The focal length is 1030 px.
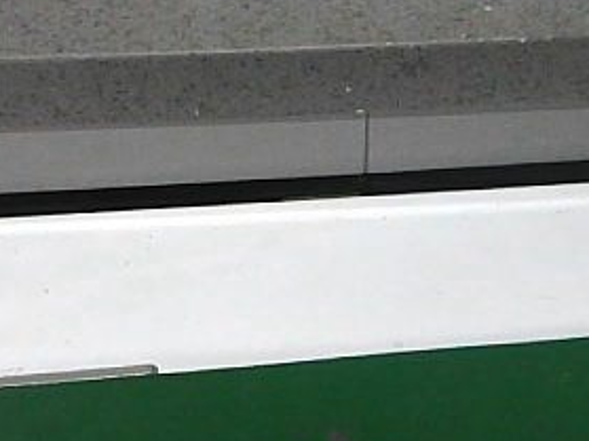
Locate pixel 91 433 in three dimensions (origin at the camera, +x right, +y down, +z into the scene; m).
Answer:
(-0.072, 0.076, 0.365)

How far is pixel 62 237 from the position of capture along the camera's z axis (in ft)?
1.827

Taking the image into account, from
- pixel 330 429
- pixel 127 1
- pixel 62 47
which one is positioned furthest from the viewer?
pixel 127 1

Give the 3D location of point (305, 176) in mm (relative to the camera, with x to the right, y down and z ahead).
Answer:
(6, -25, 579)

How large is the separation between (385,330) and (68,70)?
7.90 inches

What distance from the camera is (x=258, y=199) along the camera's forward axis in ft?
1.907

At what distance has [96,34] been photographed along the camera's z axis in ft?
1.739

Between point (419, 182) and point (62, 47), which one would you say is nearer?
point (62, 47)

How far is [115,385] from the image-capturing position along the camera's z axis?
1.253ft

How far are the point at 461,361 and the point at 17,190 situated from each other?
292 mm

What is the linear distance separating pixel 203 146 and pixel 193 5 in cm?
7.3

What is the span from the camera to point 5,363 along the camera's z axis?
485 millimetres

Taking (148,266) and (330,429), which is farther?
(148,266)

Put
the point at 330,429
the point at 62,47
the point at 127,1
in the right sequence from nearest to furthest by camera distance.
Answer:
the point at 330,429 → the point at 62,47 → the point at 127,1

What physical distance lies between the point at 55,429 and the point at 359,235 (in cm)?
23.2

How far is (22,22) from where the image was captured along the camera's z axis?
1.772 ft

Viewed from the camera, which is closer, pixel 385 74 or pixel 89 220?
pixel 385 74

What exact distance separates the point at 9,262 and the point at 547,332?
0.276 meters

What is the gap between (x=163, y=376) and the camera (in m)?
0.385

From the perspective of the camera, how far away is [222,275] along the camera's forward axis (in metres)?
0.531

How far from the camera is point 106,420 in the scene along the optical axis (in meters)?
0.370

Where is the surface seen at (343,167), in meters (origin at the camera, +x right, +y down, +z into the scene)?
(0.027, -0.029, 0.577)

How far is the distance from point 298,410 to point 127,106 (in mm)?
225
